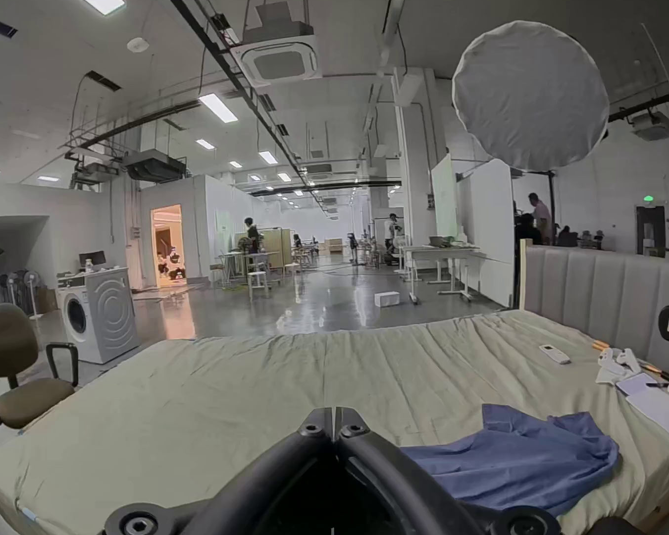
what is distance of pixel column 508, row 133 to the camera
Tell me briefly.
Close to 1.226m.
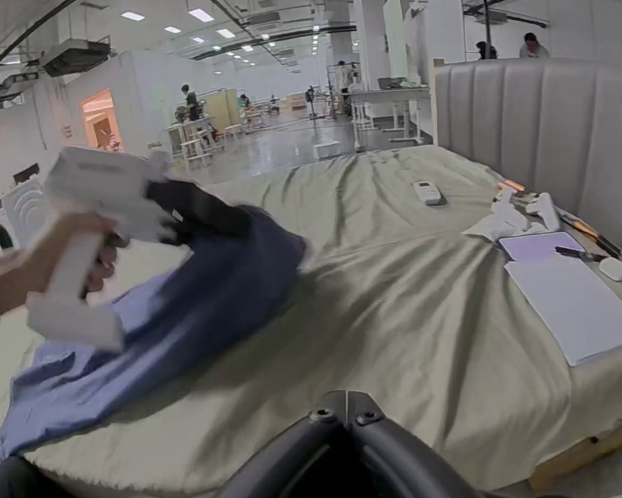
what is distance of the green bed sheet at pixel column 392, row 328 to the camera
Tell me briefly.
Close to 0.360m.
